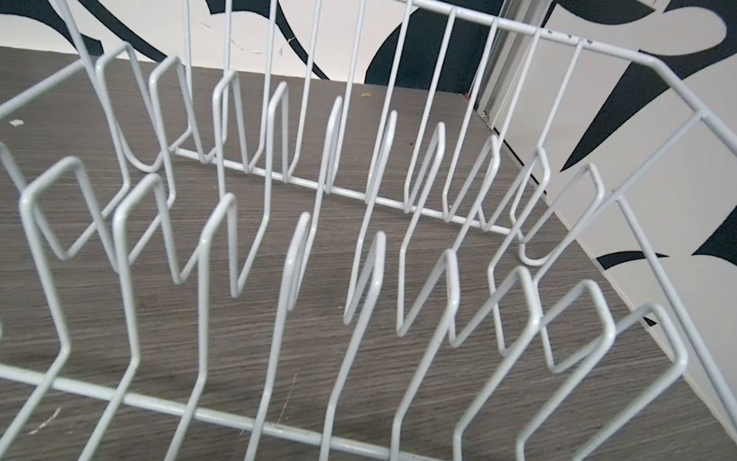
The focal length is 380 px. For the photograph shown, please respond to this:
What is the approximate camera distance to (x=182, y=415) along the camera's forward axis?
0.147 metres

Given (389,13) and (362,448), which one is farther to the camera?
(389,13)

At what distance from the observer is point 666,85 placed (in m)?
0.318

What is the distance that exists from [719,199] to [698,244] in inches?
1.23

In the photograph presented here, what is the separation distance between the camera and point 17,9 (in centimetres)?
34.0

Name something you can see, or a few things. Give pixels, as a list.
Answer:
- white wire dish rack [246, 423]

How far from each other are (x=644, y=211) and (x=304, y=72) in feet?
1.149

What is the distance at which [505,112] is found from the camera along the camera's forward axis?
0.492 m

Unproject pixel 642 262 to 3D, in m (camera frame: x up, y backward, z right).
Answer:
(-0.026, -0.328, 0.228)

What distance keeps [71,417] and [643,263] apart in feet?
1.294

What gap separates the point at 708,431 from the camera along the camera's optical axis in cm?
20.4

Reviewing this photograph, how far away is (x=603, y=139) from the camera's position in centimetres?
36.6

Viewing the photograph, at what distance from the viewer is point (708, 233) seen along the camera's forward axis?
0.934 feet

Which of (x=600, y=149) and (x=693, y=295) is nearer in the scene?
(x=693, y=295)

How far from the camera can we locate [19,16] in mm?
342

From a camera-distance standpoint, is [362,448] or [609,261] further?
[609,261]

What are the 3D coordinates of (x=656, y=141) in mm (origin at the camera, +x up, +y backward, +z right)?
(65, -323, 228)

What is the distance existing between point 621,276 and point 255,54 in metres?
0.404
